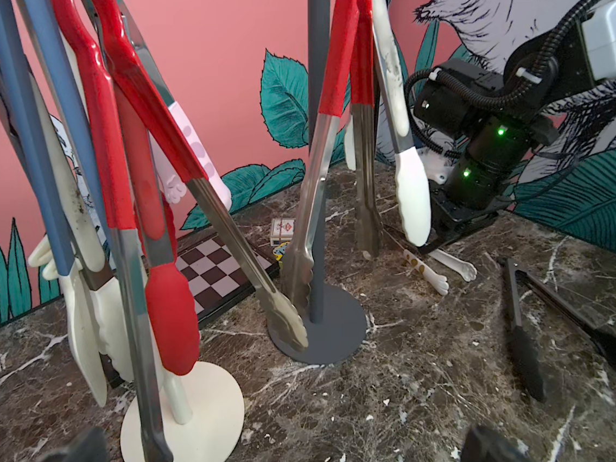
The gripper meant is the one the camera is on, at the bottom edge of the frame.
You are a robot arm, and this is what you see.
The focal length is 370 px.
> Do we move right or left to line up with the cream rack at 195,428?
The cream rack at 195,428? left.
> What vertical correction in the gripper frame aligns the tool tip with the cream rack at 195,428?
You'd move 27.7 centimetres down.
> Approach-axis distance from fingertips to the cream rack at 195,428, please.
21.2 centimetres forward.
